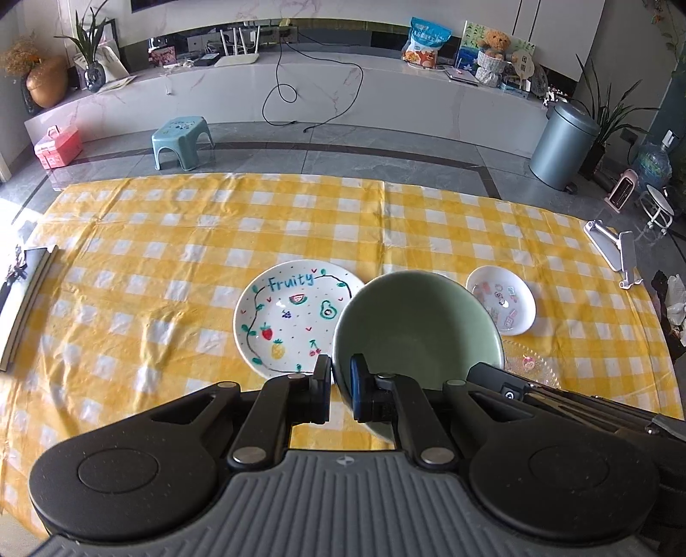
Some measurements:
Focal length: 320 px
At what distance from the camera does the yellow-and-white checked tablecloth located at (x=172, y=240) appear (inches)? 15.2 inches
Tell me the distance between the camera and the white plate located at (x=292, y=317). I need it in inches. 12.9 inches
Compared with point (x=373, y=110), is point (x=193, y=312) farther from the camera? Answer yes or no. No
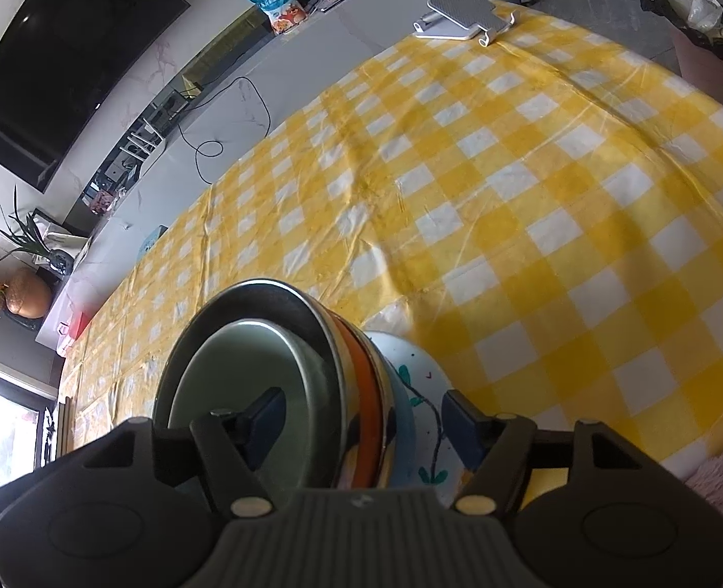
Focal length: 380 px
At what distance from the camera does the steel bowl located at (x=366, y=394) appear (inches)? 4.6 inches
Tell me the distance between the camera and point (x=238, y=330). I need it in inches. 5.8 inches
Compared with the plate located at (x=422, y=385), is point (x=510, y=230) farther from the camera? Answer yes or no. Yes
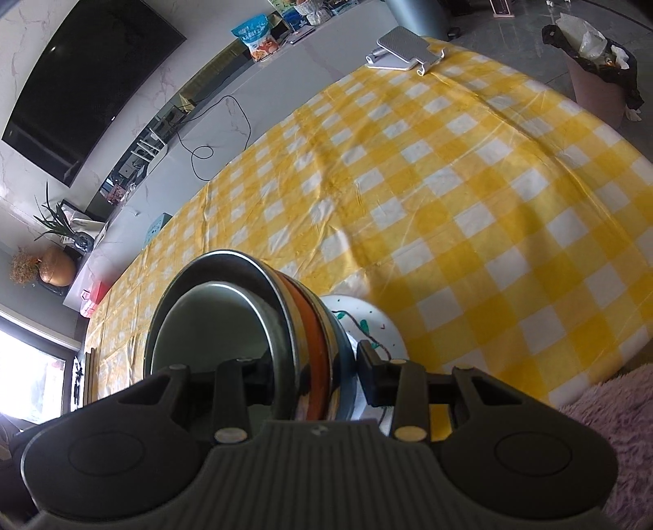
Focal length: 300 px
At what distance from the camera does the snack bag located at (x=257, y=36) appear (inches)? 48.2 inches
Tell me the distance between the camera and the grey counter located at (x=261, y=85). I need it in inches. 51.1 inches
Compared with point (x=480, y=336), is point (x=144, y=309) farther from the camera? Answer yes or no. Yes
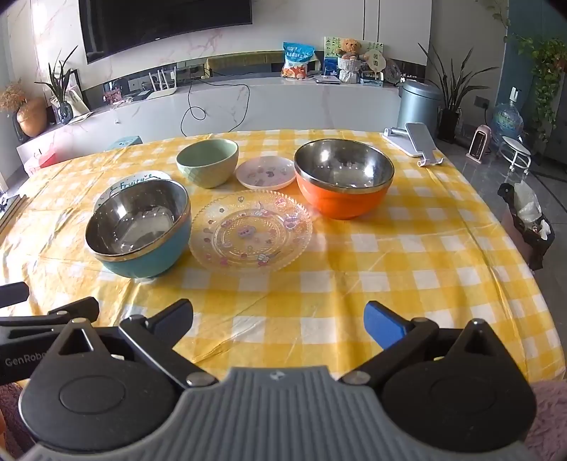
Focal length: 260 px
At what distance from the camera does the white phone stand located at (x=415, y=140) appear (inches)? 17.7 inches
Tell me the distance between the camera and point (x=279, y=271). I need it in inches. 11.3 inches
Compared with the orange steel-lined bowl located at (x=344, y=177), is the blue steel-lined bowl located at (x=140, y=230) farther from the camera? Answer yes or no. No
